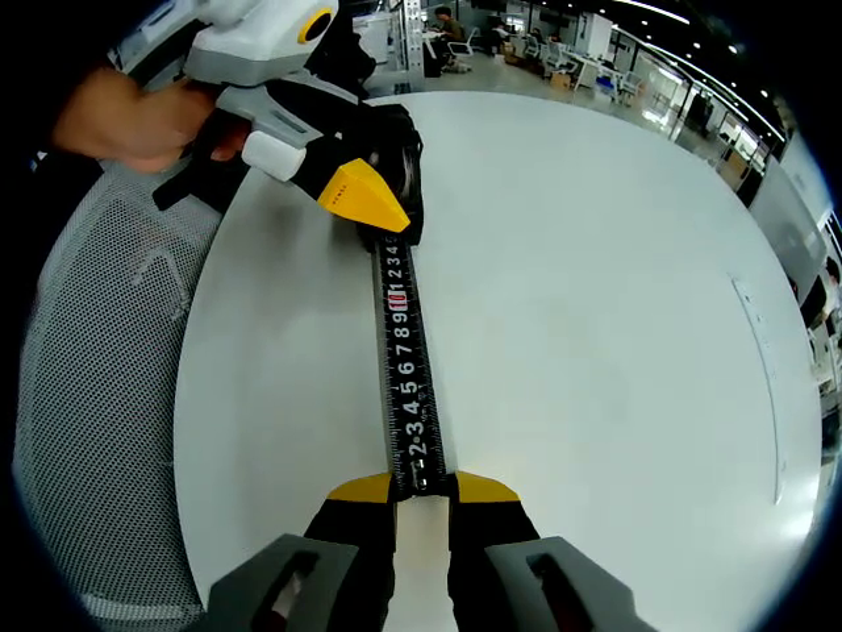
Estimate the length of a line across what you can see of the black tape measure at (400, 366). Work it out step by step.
Actual size ≈ 2.2 cm
Opposite edges: (381, 369), (428, 364)
Size in pixels = sqrt((428 - 381)^2 + (369 - 364)^2) = 47 px
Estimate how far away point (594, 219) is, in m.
0.18
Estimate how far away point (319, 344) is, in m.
0.16
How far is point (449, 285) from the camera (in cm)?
16.8
